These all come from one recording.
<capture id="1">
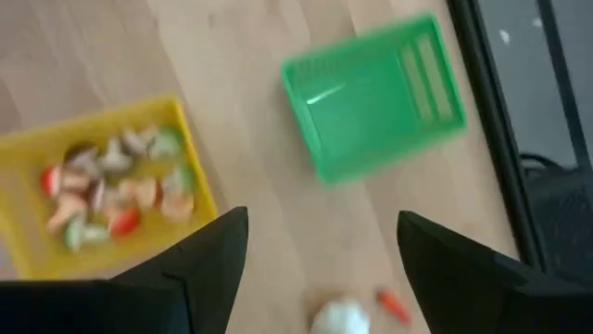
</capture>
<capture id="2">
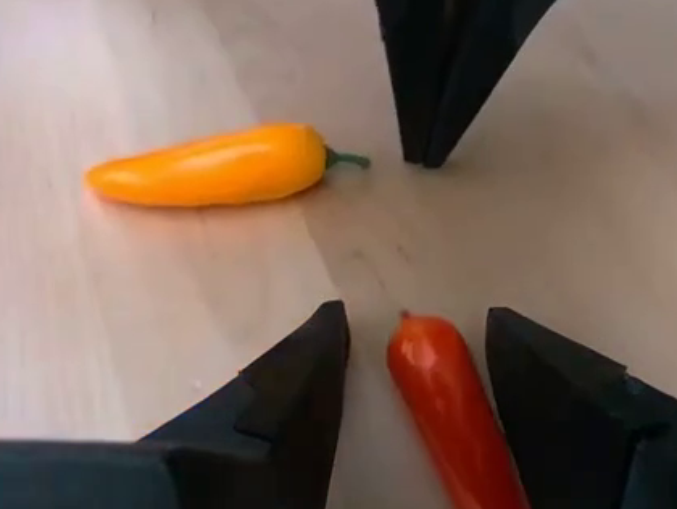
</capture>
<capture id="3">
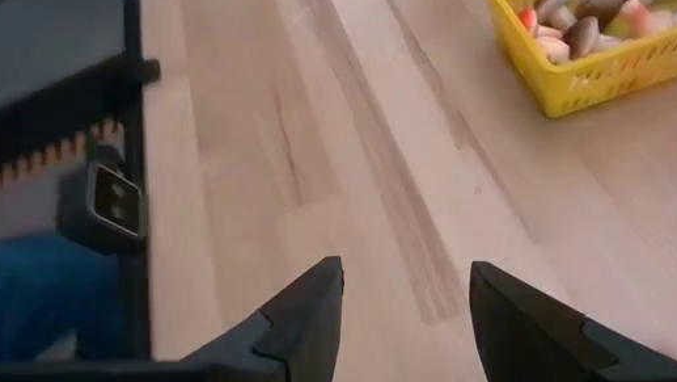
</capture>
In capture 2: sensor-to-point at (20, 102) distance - 135 mm
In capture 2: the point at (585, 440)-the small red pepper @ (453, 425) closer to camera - The point at (585, 440)
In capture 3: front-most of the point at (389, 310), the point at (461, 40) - The point at (389, 310)
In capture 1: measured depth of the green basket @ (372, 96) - 320 mm
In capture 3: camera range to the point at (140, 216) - 300 mm
